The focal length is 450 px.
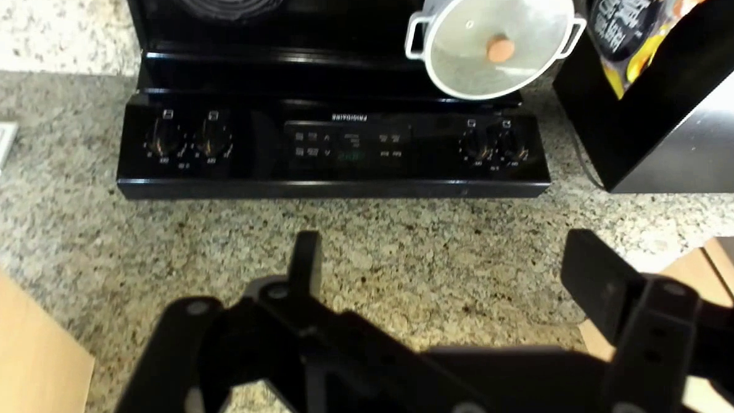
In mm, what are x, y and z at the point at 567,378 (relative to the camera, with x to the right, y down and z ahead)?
(39, 34, 89)

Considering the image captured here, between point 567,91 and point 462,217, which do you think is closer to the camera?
point 462,217

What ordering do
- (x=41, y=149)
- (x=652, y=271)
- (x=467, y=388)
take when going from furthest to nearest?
1. (x=652, y=271)
2. (x=41, y=149)
3. (x=467, y=388)

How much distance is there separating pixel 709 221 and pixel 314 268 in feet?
3.789

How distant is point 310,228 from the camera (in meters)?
0.821

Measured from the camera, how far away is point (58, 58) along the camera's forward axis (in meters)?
0.902

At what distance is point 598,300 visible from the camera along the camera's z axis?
0.140 m

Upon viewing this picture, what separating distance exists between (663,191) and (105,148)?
3.686 ft

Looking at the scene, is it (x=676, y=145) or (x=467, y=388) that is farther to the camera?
(x=676, y=145)

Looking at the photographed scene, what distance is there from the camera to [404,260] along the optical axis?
2.692ft

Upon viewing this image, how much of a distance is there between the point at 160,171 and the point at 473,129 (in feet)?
1.872

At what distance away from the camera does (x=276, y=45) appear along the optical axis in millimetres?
890

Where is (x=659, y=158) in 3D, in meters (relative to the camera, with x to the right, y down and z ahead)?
(0.551, -0.091, 0.860)

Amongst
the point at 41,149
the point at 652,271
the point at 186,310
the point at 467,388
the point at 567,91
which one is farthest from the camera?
the point at 567,91

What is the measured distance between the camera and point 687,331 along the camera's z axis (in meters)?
0.094

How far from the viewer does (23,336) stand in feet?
1.538

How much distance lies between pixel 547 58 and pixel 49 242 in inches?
35.88

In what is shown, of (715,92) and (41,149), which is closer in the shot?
(715,92)

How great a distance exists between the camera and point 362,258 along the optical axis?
0.808 m

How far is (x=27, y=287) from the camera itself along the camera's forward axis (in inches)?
26.62

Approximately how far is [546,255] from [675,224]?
0.332m

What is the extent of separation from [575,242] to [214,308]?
117mm

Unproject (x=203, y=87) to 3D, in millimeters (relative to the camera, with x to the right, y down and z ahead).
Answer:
(-305, -221, 838)
